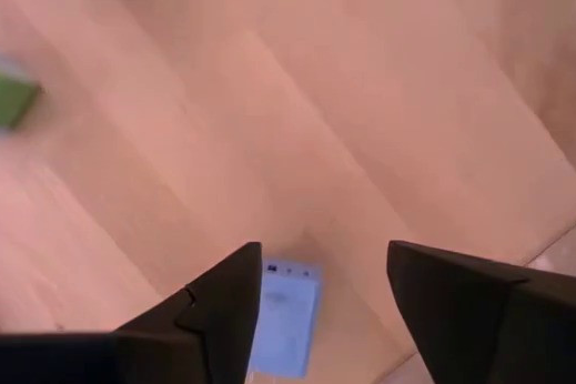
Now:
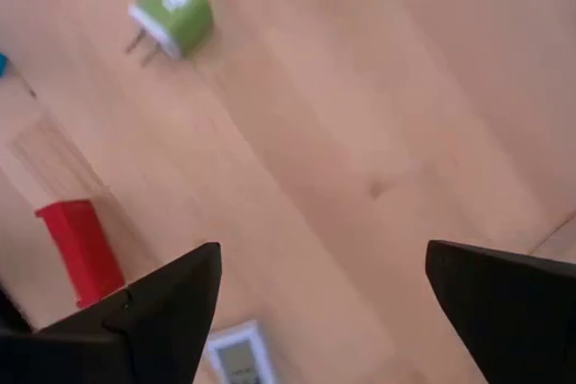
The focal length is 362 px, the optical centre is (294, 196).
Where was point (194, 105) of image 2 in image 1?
[33, 183]
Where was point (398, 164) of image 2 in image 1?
[272, 235]
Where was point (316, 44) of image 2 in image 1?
[162, 100]
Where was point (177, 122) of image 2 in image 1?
[17, 203]
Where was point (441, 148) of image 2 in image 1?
[323, 213]
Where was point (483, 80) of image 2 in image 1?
[373, 126]
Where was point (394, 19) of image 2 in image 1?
[254, 59]
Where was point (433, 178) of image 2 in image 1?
[315, 249]
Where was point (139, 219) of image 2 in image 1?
out of view
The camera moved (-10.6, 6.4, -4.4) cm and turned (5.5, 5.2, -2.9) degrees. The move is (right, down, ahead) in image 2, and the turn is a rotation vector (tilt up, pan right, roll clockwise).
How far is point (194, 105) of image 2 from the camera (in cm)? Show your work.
Match in image 1: (33, 183)
Lens distortion: small
Without the rotation = (33, 183) rotated by (-5.5, -5.2, 2.9) degrees = (-20, 203)
Parallax in x = -20 − 194 = -214 px
Pixels from centre = -20 − 294 = -314 px
Depth = (focal length × move right − pixels from centre × move ahead) / parallax = (362 × (-10.6) − (-314) × (-4.4)) / (-214) = (-3837.2 − 1381.6) / (-214) = -5218.8 / (-214) = 24.4 cm
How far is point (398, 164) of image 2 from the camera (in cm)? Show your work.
Match in image 1: (272, 235)
Lens distortion: small
Without the rotation = (272, 235) rotated by (-5.5, -5.2, 2.9) degrees = (235, 269)
Parallax in x = 235 − 398 = -163 px
Pixels from centre = 235 − 294 = -59 px
Depth = (focal length × move right − pixels from centre × move ahead) / parallax = (362 × (-10.6) − (-59) × (-4.4)) / (-163) = (-3837.2 − 259.6) / (-163) = -4096.8 / (-163) = 25.1 cm
